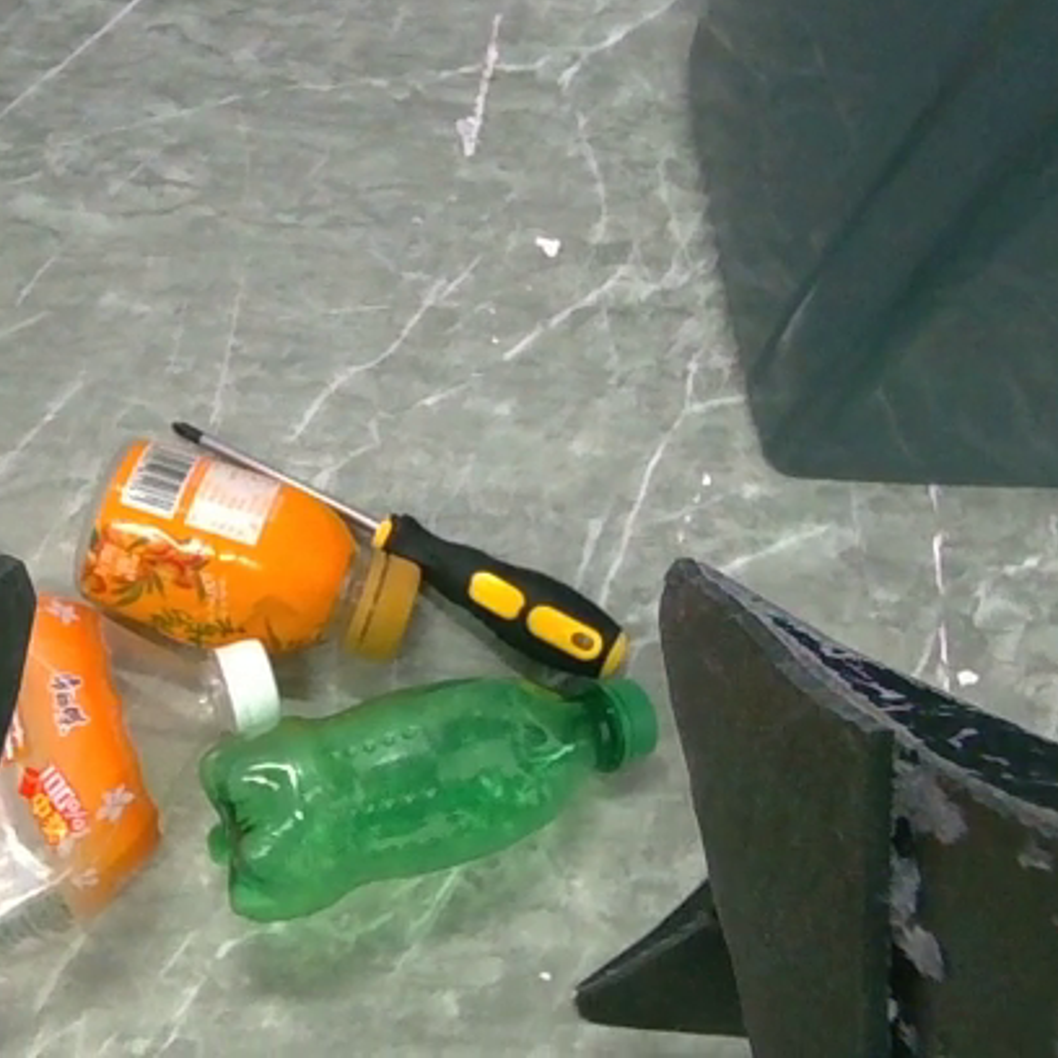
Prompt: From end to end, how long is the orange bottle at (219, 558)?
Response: 0.115 meters.

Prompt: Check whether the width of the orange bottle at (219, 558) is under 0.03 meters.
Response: No.

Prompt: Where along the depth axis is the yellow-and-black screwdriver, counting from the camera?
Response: 0.415 meters.

